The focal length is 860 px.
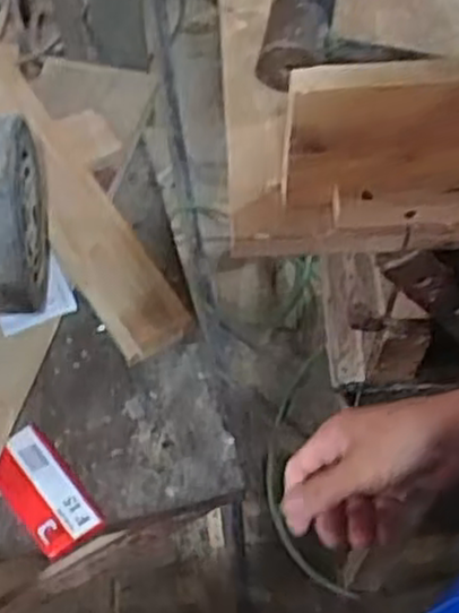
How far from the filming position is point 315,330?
1740 mm

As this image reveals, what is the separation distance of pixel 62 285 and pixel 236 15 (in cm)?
33.0

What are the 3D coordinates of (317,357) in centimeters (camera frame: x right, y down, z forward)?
(15.9, 9.6, 157.1)

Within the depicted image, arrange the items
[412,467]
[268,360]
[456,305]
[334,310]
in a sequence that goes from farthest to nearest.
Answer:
1. [268,360]
2. [334,310]
3. [456,305]
4. [412,467]

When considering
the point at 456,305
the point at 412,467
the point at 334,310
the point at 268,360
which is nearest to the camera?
the point at 412,467

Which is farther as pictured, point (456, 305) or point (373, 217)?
point (456, 305)

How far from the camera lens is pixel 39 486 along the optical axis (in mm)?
810

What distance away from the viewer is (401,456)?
0.567 metres

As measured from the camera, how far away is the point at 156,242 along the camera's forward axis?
1000mm

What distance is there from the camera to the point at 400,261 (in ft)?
2.059

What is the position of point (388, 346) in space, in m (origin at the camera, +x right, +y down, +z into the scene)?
(0.131, 0.035, 0.717)

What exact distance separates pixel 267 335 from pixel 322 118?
1.187 meters

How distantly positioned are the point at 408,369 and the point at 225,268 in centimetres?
105.9

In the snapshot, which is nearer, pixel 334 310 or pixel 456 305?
pixel 456 305

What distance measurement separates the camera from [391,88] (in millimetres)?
543

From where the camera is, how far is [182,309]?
0.899 meters

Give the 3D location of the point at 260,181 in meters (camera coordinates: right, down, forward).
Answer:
(0.022, -0.087, 0.640)

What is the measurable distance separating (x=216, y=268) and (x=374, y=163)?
1187 millimetres

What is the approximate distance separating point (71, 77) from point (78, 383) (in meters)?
0.389

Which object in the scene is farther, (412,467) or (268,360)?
(268,360)

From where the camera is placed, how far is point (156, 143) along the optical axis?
77.26 inches

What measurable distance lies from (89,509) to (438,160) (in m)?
0.446

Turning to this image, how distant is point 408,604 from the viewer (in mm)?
1524
